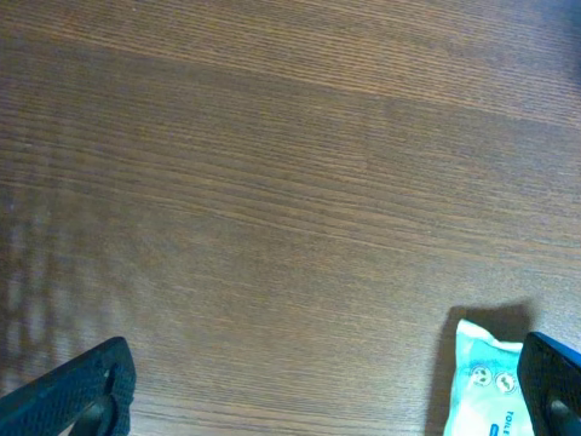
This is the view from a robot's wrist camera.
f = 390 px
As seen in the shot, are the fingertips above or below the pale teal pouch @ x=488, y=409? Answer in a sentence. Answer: In the shot, the fingertips are above the pale teal pouch @ x=488, y=409.
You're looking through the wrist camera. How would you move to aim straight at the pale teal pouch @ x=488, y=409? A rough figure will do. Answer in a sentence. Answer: Shift it 11cm right and 16cm down.
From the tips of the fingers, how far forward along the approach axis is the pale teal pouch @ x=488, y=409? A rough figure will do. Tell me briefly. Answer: 11cm forward.
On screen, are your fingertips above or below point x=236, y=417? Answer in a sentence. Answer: In the picture, the fingertips are above point x=236, y=417.
